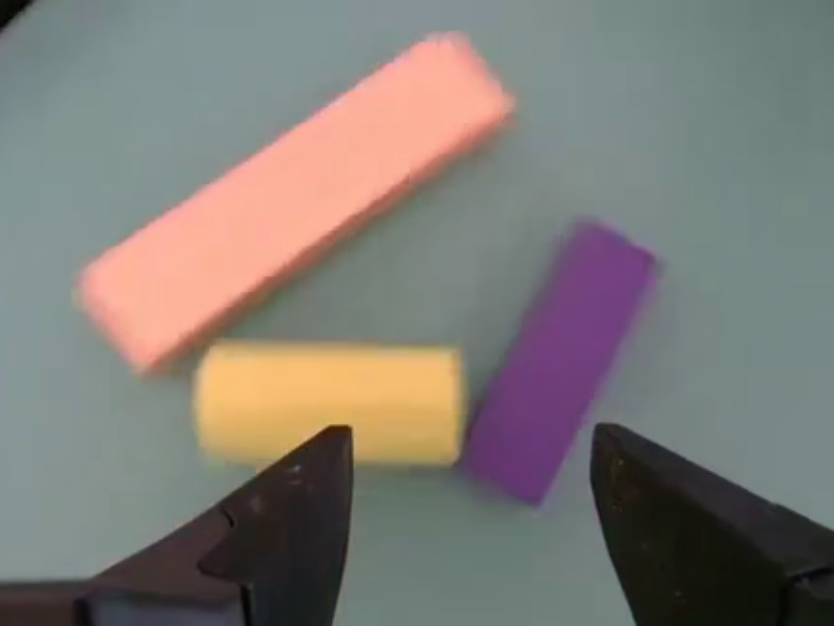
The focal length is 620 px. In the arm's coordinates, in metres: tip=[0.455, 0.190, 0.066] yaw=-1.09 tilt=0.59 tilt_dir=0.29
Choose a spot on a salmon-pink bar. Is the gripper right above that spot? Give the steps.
Salmon-pink bar: pixel (298, 196)
Where the gripper would land: (425, 472)
Error right in the picture ≈ -0.036 m
Error up in the picture ≈ 0.068 m
Picture right, in the arm's axes = (cos(yaw), sin(yaw)) = (cos(-1.09), sin(-1.09)) = (0.462, -0.887)
Picture up, in the arm's axes = (-sin(yaw), cos(yaw)) = (0.887, 0.462)
Move = error right × picture right + error up × picture up = -0.036 × (0.462, -0.887) + 0.068 × (0.887, 0.462) = (0.044, 0.063) m
Goal = tip + move = (0.455, 0.190) + (0.044, 0.063) = (0.499, 0.253) m
Length of the move = √(0.044² + 0.063²) = 0.077 m
Lined up (within 0.02 m)? 0.077 ≥ 0.02, so no
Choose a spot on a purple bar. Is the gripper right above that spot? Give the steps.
Purple bar: pixel (562, 358)
Where the gripper would land: (425, 472)
Error right in the picture ≈ 0.033 m
Error up in the picture ≈ 0.028 m
Picture right, in the arm's axes = (cos(yaw), sin(yaw)) = (cos(-1.09), sin(-1.09)) = (0.462, -0.887)
Picture up, in the arm's axes = (-sin(yaw), cos(yaw)) = (0.887, 0.462)
Move = error right × picture right + error up × picture up = 0.033 × (0.462, -0.887) + 0.028 × (0.887, 0.462) = (0.040, -0.016) m
Goal = tip + move = (0.455, 0.190) + (0.040, -0.016) = (0.495, 0.174) m
Length of the move = √(0.040² + (-0.016)²) = 0.043 m
Lined up (within 0.02 m)? 0.043 ≥ 0.02, so no
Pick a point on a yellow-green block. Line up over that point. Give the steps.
Yellow-green block: pixel (329, 402)
Where the gripper would land: (425, 472)
Error right in the picture ≈ -0.026 m
Error up in the picture ≈ 0.013 m
Picture right, in the arm's axes = (cos(yaw), sin(yaw)) = (cos(-1.09), sin(-1.09)) = (0.462, -0.887)
Picture up, in the arm's axes = (-sin(yaw), cos(yaw)) = (0.887, 0.462)
Move = error right × picture right + error up × picture up = -0.026 × (0.462, -0.887) + 0.013 × (0.887, 0.462) = (0.000, 0.029) m
Goal = tip + move = (0.455, 0.190) + (0.000, 0.029) = (0.455, 0.219) m
Length of the move = √(0.000² + 0.029²) = 0.029 m
Already lined up (within 0.02 m)? 0.029 ≥ 0.02, so no
